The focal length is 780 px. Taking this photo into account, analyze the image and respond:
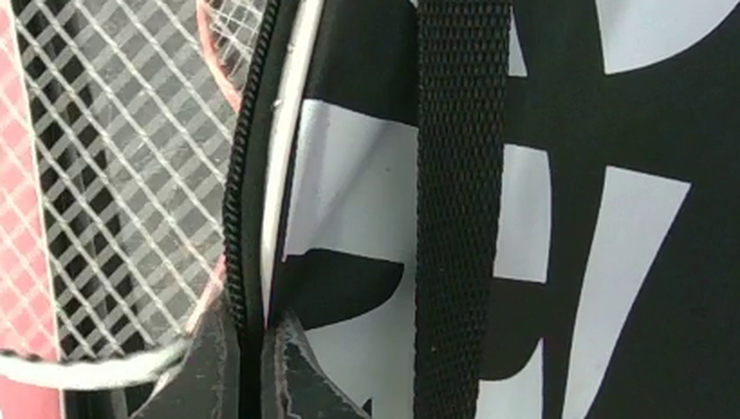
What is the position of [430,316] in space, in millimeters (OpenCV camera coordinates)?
(11, 21, 153)

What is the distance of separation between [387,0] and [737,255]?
12.8cm

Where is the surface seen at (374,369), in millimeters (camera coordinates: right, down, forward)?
(0, 32, 158)

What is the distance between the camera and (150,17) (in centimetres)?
39.5

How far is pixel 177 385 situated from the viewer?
0.100m

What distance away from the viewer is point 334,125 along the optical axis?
0.139 m

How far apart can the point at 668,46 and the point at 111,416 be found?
310mm

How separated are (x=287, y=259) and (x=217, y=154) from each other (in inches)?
9.51

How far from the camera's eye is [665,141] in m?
0.200

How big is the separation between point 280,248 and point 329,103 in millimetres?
27

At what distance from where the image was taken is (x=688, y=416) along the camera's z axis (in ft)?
0.735

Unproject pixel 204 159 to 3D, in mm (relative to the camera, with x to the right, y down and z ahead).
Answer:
(-80, -24, 371)

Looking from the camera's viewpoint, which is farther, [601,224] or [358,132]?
[601,224]

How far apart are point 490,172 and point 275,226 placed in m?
0.042

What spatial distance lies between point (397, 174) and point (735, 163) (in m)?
0.103

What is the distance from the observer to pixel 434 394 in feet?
0.519

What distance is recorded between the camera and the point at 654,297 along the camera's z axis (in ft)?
0.688

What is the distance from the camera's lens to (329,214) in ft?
0.471

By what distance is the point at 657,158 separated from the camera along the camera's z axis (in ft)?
0.659
